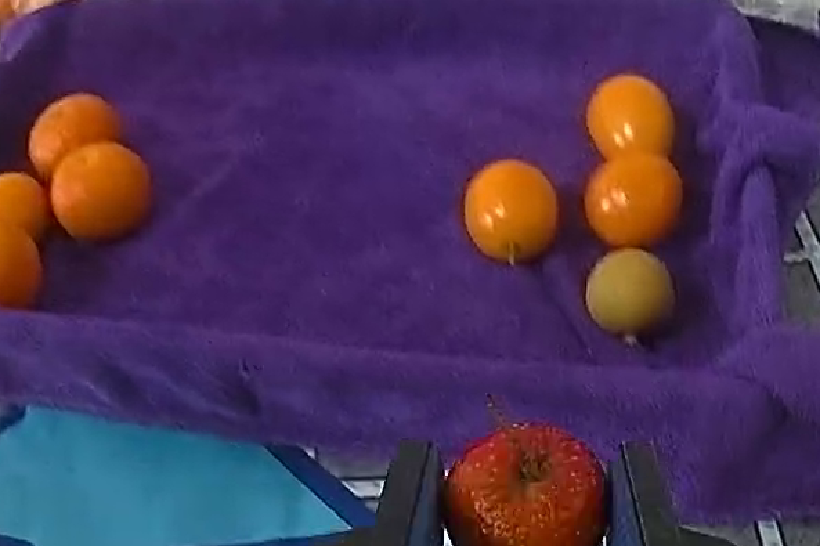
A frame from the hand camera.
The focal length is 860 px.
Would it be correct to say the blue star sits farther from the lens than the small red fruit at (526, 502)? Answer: Yes.
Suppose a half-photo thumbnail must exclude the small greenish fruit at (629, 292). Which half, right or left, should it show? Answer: Left.
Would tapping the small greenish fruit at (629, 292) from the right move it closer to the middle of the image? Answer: Yes.
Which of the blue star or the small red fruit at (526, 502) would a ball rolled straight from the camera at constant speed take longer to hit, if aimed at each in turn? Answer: The blue star.
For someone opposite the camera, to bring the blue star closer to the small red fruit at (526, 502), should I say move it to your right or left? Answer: Left.
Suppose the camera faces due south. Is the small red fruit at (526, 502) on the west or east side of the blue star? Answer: West.
